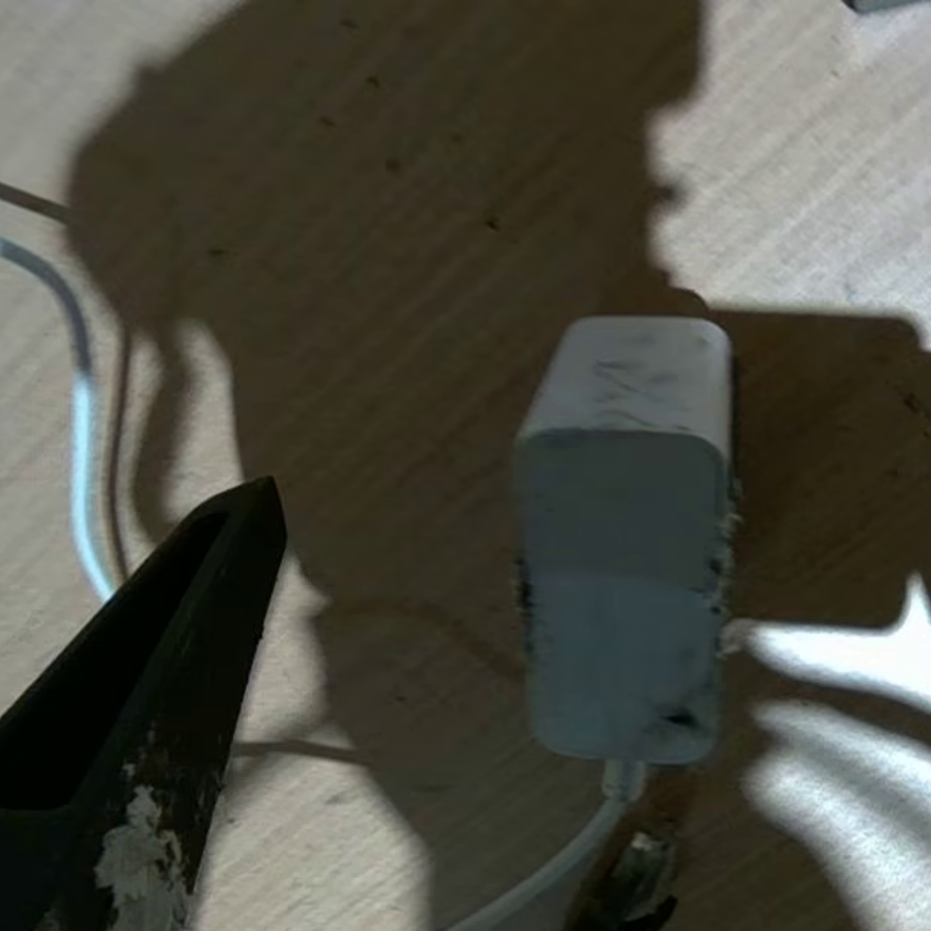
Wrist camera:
Along its longest axis, how long is the white cube adapter at [623, 497]? I'd put the white cube adapter at [623, 497] at 64 mm.
In this image, is the white cube adapter at [623, 497] narrower than 13 mm? no
